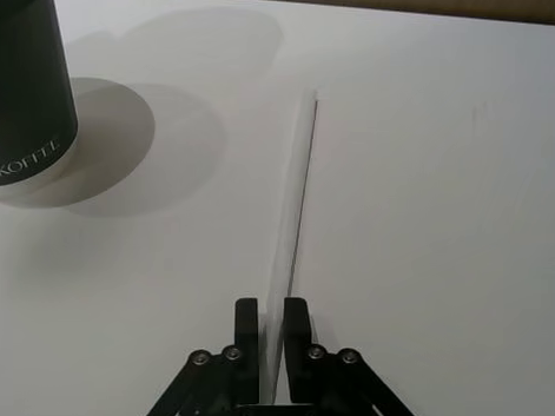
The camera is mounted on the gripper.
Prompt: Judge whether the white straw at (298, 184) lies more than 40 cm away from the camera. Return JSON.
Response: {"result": false}

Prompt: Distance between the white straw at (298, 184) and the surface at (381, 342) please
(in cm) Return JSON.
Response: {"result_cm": 8.3}

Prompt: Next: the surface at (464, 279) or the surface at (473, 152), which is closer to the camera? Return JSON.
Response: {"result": "surface at (464, 279)"}

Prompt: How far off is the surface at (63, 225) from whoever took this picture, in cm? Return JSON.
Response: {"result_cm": 19.8}

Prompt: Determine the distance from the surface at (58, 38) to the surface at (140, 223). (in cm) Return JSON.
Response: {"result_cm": 8.4}

